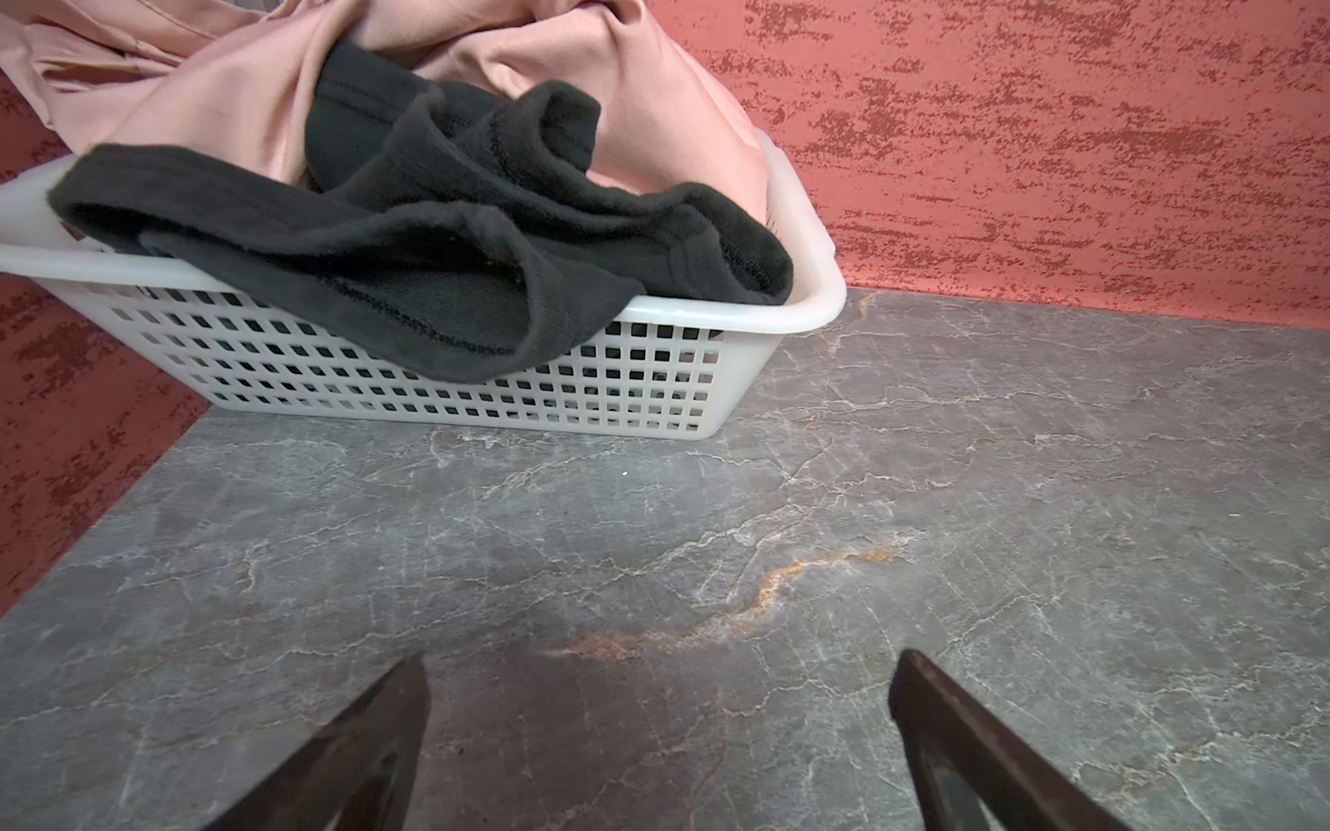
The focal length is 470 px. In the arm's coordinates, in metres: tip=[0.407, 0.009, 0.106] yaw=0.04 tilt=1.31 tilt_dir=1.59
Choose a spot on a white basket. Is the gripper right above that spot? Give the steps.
White basket: at (662, 373)
Where the gripper would land: (632, 800)
Error right in the picture ≈ 0.006 m
Error up in the picture ≈ 0.136 m
Picture right, in the arm's axes = (cos(yaw), sin(yaw)) = (cos(0.04), sin(0.04)) = (0.999, 0.040)
Picture up, in the arm's axes = (-sin(yaw), cos(yaw)) = (-0.040, 0.999)
Move = error right × picture right + error up × picture up = 0.006 × (0.999, 0.040) + 0.136 × (-0.040, 0.999) = (0.001, 0.136) m
Goal = tip + move = (0.407, 0.009) + (0.001, 0.136) = (0.408, 0.145) m
Length of the move = √(0.001² + 0.136²) = 0.136 m
Lined up (within 0.02 m)? 0.136 ≥ 0.02, so no
